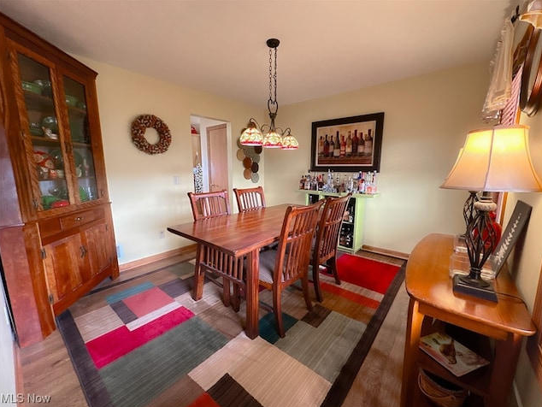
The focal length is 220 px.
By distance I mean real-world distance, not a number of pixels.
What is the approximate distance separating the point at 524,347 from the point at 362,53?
2400 mm

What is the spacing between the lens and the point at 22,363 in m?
1.40

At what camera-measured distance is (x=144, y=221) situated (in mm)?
2849

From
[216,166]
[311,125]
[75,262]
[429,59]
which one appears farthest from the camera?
[216,166]

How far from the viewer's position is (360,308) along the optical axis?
1949mm

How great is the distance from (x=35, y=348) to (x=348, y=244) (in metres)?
3.25

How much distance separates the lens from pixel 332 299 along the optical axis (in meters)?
2.07

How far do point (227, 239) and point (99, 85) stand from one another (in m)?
2.31

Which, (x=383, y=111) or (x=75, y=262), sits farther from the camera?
(x=383, y=111)

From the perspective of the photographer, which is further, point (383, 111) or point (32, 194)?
point (383, 111)

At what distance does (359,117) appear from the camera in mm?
3134

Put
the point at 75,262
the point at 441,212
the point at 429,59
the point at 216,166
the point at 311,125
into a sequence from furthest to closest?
1. the point at 216,166
2. the point at 311,125
3. the point at 441,212
4. the point at 429,59
5. the point at 75,262

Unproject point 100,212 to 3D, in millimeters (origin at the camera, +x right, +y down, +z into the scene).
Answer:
(-1717, 91, 2222)

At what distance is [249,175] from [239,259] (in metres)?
2.67

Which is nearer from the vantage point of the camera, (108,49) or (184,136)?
(108,49)

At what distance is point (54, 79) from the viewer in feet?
5.73

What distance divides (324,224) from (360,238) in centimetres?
159

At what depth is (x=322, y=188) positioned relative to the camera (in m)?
3.49

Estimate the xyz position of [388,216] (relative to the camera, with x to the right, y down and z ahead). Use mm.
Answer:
(1636, 186, 3071)

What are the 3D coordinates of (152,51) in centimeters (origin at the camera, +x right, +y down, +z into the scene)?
(-113, -144, 211)

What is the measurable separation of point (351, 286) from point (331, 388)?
1.19 m

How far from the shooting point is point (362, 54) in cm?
216

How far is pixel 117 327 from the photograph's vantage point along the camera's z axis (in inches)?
67.3
